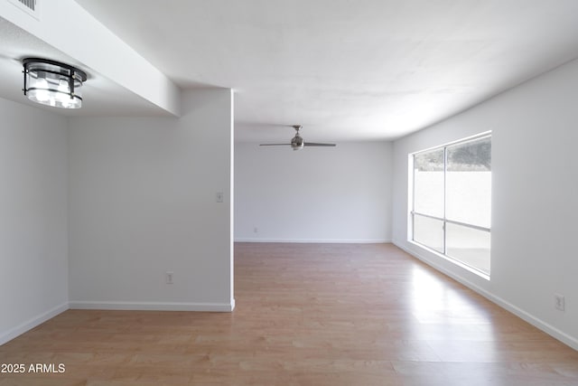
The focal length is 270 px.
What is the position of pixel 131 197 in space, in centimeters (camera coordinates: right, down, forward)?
(-179, 5, 307)

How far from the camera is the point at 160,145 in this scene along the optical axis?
10.0ft

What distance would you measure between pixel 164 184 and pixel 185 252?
806 millimetres

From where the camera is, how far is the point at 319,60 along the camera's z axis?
2285 mm

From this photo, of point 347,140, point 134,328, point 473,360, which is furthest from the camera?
point 347,140

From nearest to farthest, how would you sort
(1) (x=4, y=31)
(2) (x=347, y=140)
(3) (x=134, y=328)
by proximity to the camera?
(1) (x=4, y=31) → (3) (x=134, y=328) → (2) (x=347, y=140)

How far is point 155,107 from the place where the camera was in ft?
8.66

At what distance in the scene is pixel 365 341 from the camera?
249 cm

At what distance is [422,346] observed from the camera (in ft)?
7.88

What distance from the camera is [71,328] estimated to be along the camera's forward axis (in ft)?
8.77

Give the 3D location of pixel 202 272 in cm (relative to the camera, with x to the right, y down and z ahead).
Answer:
(-98, 90, 307)

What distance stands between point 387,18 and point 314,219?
538cm

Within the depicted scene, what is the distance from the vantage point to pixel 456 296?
11.5 ft

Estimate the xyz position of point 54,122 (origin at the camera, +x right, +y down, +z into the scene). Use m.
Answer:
(-2.50, -0.75, 2.88)

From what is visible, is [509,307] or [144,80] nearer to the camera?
[144,80]

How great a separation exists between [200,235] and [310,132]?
3316 millimetres

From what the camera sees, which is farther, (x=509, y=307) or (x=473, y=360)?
(x=509, y=307)

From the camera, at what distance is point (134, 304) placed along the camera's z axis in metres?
3.08

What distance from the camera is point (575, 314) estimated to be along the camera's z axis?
2328 mm

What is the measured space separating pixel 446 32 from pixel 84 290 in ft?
14.0

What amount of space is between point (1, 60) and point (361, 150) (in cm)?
622

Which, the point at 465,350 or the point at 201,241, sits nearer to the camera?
the point at 465,350

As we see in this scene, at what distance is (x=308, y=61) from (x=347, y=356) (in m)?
2.52
